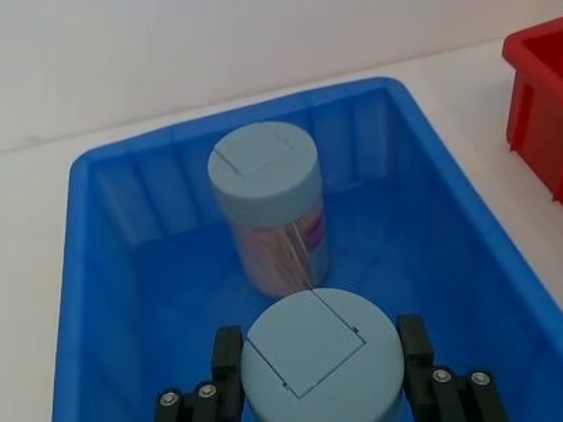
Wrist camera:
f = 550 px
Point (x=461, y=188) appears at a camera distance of nine inches.
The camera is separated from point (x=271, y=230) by nine inches.
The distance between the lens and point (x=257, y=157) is nine inches.
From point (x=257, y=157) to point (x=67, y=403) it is four inches.
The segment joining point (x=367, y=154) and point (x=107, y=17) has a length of seven inches.
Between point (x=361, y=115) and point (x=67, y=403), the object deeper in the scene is point (x=361, y=115).
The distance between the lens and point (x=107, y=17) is thirteen inches.
